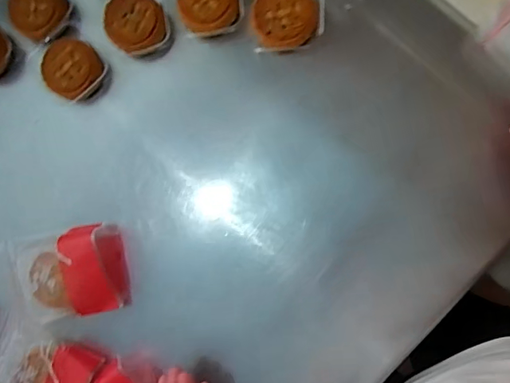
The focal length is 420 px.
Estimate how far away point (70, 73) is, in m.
0.473
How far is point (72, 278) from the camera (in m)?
0.444
